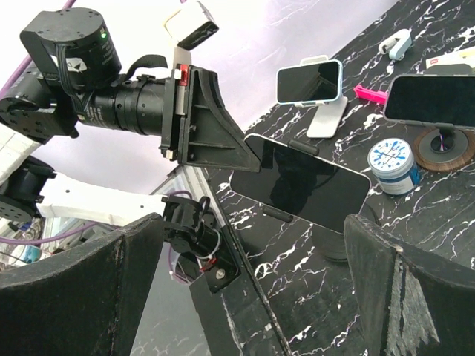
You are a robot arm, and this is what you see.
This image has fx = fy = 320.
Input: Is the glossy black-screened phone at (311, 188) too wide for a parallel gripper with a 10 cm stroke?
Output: No
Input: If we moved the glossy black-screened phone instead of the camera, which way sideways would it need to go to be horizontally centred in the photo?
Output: left
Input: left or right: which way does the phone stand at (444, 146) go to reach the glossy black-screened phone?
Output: left
